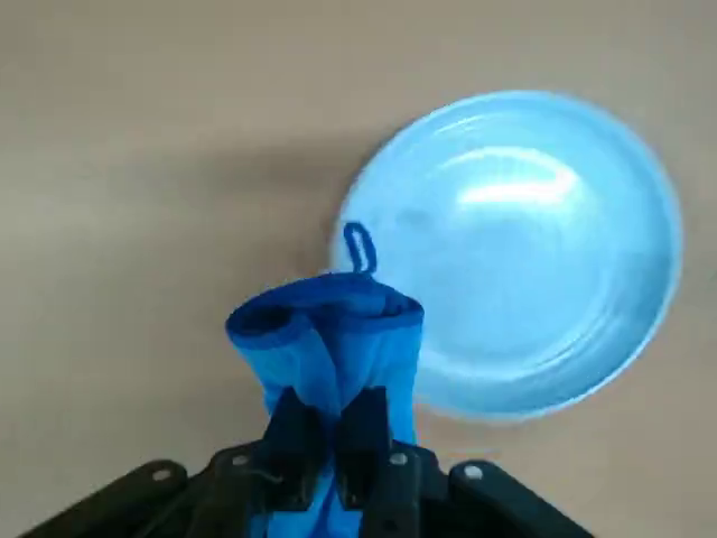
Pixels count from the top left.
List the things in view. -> Plate, blue cloth item, black gripper, tan surface
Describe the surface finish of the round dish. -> Smooth and glossy
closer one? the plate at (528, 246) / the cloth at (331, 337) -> the cloth
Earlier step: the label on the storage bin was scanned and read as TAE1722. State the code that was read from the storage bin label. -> The storage bin label was read as TAE1722.
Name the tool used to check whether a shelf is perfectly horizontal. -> A spirit level
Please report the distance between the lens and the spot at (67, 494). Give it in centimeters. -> 35.5 centimeters
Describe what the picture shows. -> A black gripper holds a folded blue cloth item with a hanging loop next to a shiny light blue plate on a tan surface.
